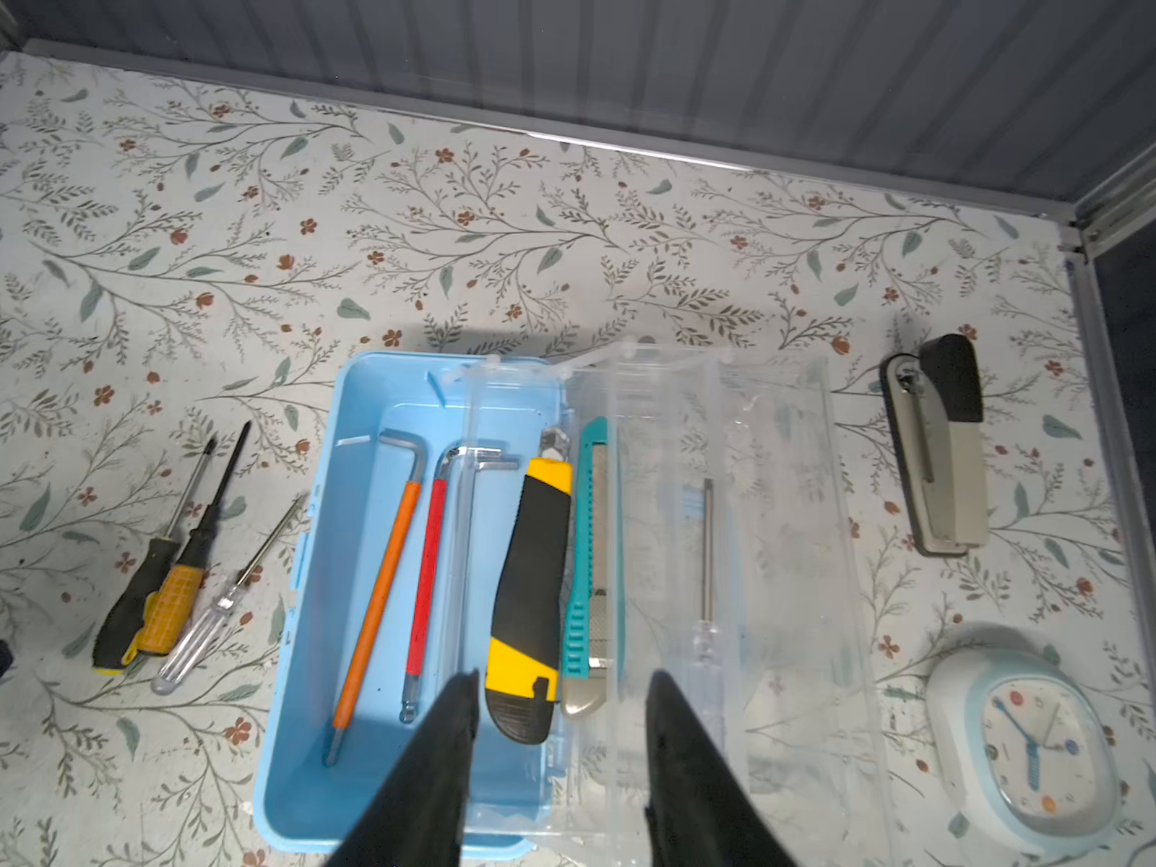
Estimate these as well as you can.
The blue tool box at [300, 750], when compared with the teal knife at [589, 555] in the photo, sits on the left.
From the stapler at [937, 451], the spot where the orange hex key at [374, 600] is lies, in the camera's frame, 41.2 cm to the left, 9.7 cm down and 2.0 cm back.
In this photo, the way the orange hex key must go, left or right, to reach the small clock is right.
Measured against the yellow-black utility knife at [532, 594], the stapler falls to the right in the image.
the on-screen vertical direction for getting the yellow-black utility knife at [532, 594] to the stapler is up
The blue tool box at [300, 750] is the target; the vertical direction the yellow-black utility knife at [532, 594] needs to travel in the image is down.
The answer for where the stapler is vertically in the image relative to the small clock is up.
